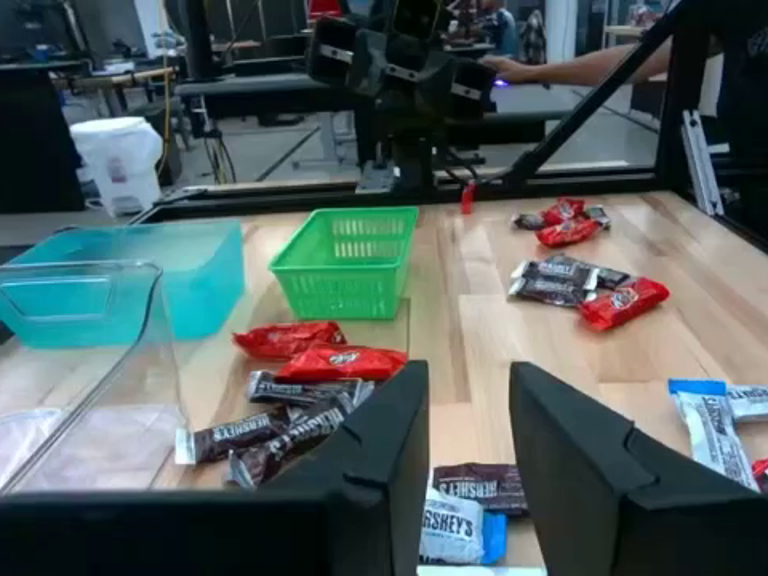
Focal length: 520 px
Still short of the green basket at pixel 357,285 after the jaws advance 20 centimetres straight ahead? yes
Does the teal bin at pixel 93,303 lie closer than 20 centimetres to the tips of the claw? no
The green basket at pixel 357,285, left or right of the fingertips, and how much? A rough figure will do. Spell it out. seven centimetres to the left
